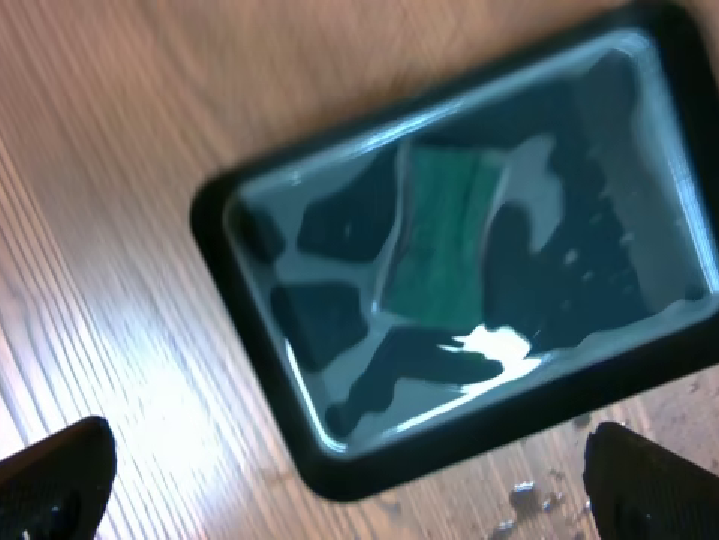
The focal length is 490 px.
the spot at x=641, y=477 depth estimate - 7.9 centimeters
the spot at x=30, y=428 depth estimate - 29.0 centimeters
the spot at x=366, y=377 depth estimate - 28.5 centimeters
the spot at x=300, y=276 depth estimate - 27.8 centimeters
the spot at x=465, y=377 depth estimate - 28.6 centimeters
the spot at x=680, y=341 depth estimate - 27.9 centimeters
